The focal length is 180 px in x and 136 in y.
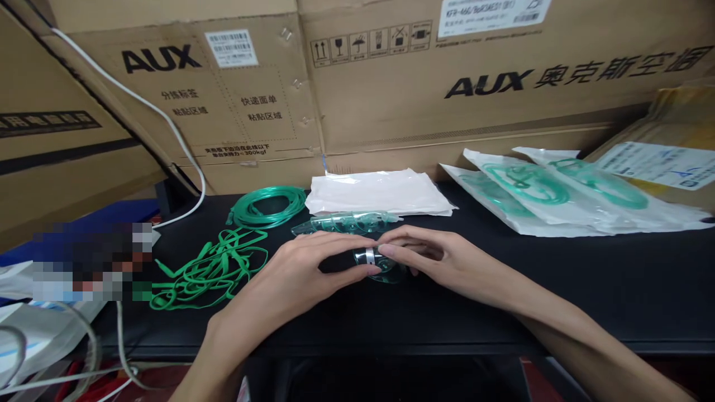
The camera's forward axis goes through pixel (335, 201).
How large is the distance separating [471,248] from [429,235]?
0.037m

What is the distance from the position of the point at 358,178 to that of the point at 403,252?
0.279m

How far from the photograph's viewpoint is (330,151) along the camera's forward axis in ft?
1.315

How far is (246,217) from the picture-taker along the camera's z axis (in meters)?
0.352

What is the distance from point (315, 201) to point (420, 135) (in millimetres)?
278

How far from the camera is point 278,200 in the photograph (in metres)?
0.433

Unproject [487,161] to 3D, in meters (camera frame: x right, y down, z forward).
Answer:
(0.340, -0.119, 0.393)

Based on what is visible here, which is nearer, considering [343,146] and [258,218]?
[258,218]

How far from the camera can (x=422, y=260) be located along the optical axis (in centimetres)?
17.1

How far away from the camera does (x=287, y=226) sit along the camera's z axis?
34.7 centimetres

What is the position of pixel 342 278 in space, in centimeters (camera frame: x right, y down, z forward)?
(0.8, 9.6, 16.8)

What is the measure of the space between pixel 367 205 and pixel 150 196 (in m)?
0.529

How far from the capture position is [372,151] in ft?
1.308

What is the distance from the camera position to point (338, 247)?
0.171 m

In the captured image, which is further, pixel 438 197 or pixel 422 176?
pixel 422 176

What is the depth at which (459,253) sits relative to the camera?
0.550 feet

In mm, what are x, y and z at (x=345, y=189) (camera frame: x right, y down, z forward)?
(24, -35, 381)

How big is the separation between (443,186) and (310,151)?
0.334m

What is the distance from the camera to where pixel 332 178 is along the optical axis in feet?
1.398

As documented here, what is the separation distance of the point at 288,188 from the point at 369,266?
29.3cm
